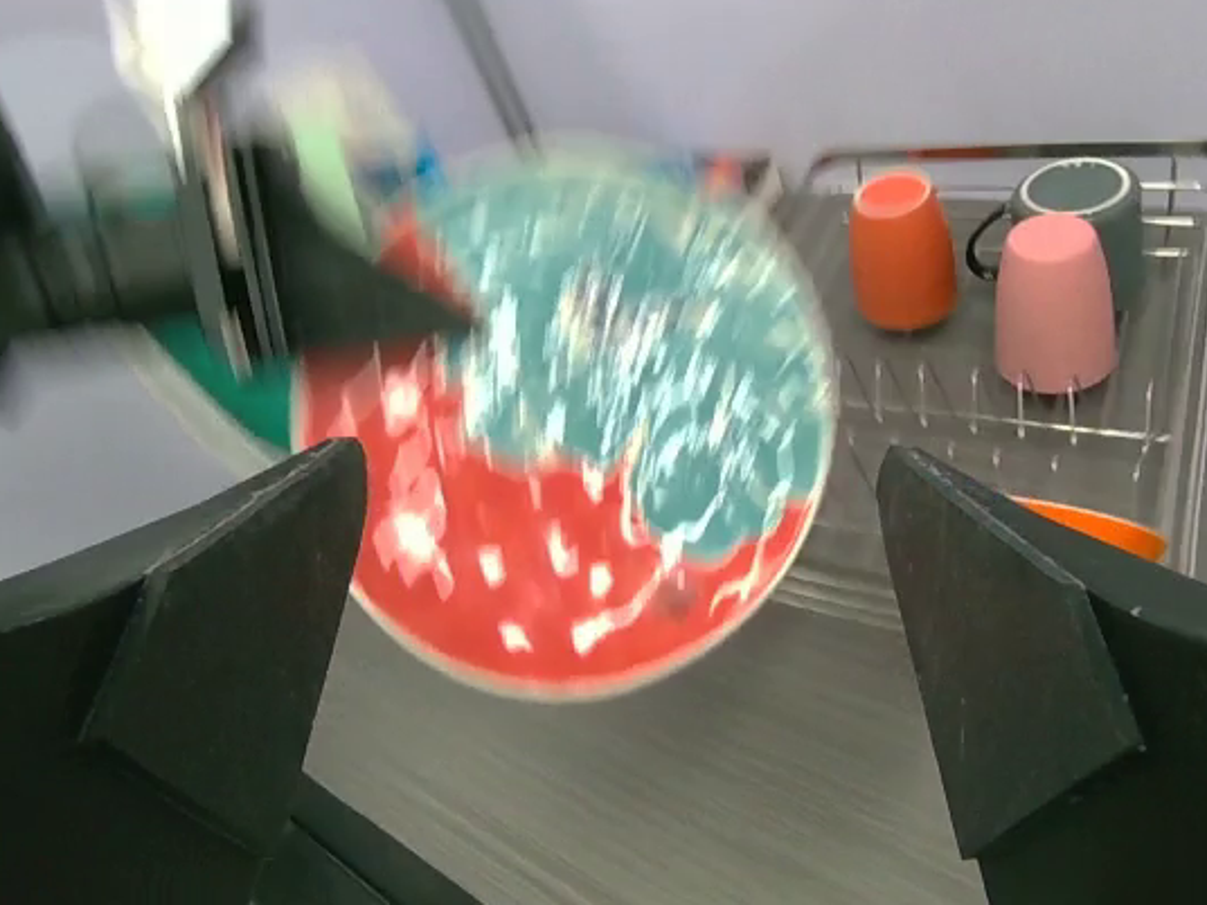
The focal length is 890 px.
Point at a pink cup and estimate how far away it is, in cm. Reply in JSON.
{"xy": [1054, 341], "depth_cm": 57.7}
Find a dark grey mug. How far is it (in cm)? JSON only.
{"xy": [1095, 190], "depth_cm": 60.5}
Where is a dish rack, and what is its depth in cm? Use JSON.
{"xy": [1115, 449], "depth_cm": 58.6}
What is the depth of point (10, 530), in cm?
74.0
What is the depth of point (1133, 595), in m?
0.08
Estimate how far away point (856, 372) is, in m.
0.72
